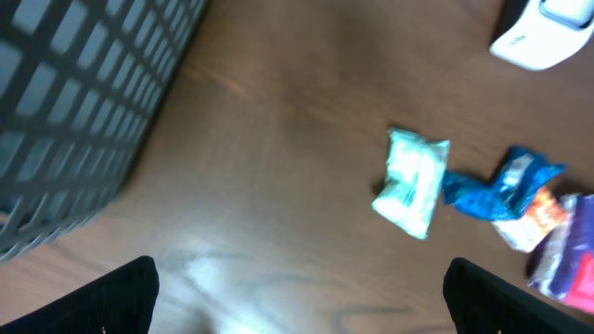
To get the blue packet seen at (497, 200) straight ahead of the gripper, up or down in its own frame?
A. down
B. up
A. down

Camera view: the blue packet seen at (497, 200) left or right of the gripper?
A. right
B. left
A. right

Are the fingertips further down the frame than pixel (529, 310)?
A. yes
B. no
B. no

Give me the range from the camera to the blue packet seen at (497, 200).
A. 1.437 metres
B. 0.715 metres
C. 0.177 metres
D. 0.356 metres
D. 0.356 metres

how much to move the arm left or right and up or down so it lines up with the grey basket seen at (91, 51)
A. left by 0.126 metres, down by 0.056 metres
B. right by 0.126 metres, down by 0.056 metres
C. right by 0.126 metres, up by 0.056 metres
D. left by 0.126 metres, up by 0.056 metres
D. left by 0.126 metres, up by 0.056 metres

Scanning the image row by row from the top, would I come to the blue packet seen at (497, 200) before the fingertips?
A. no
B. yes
B. yes

